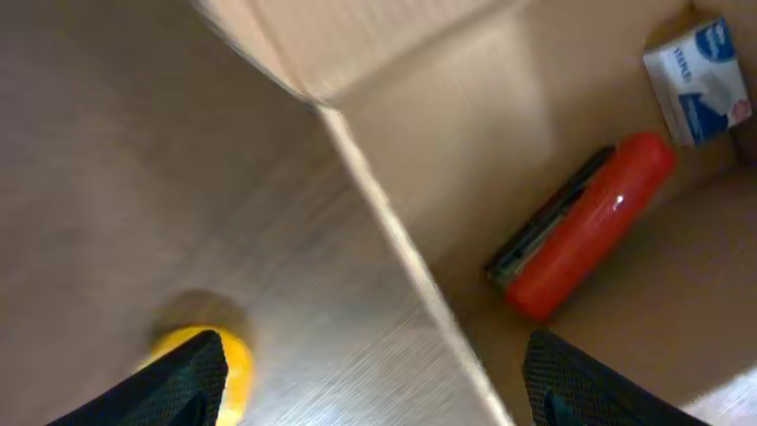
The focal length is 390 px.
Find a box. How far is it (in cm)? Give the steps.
Position in the image: (692, 65)
Edge pixels: (682, 35), (718, 133)
Size in pixels = sqrt((718 - 682)**2 + (133 - 35)**2) = 104 px
Real size ~ 5.1 cm
Distance = focal length * real size / size in pixels = 390 * 5.1 / 104 = 19.1 cm
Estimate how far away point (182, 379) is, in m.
0.07
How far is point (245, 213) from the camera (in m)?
0.19
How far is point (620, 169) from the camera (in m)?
0.17
